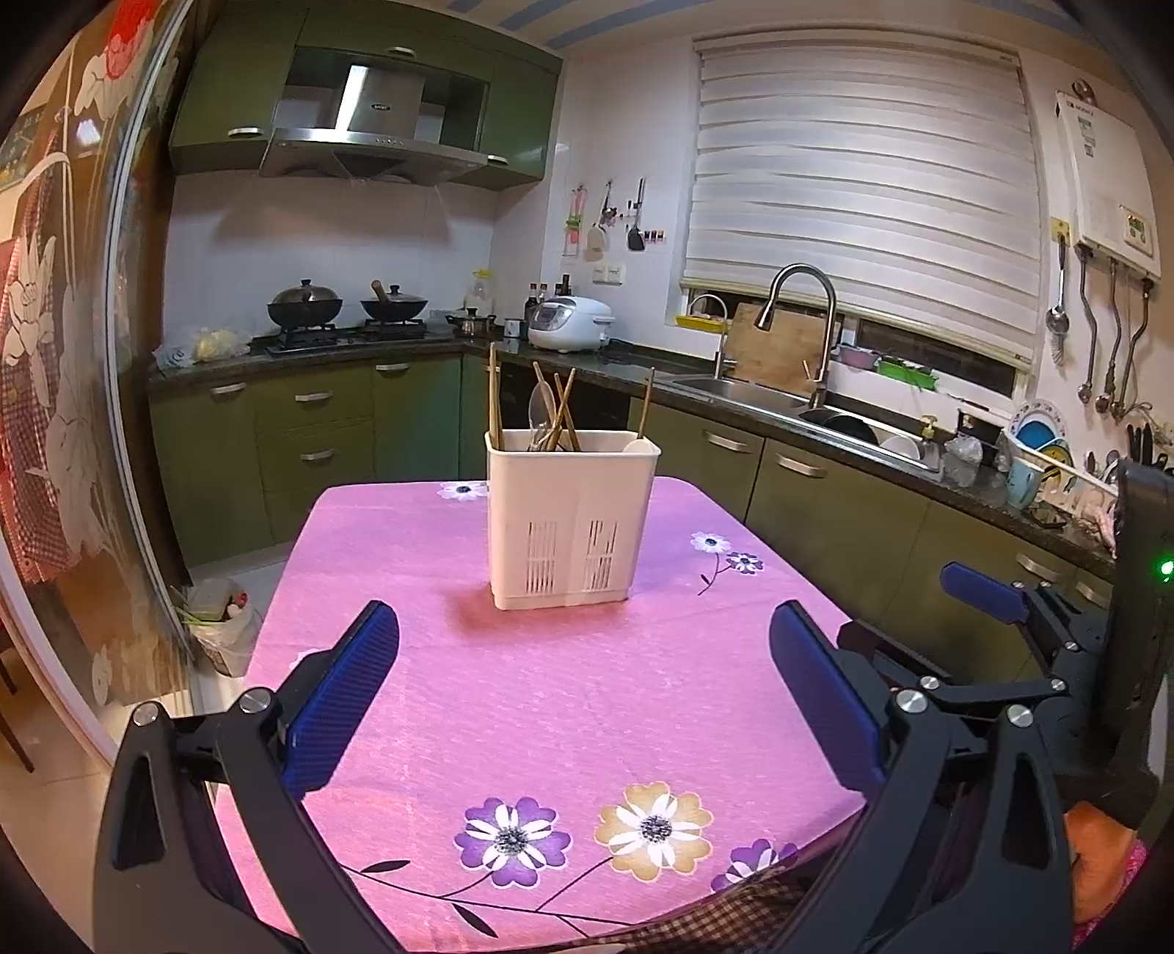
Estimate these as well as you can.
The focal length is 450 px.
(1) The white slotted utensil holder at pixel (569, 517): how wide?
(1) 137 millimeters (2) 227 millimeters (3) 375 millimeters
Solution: 1
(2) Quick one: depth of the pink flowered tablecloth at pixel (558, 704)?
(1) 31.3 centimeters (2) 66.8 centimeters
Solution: 1
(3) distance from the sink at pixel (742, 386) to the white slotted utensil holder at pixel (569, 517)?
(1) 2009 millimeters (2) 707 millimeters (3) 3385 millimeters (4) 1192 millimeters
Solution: 4
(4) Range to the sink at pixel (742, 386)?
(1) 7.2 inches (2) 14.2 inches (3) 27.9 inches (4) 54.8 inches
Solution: 4
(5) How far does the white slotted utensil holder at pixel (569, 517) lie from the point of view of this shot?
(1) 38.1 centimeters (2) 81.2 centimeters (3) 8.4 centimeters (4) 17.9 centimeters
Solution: 1
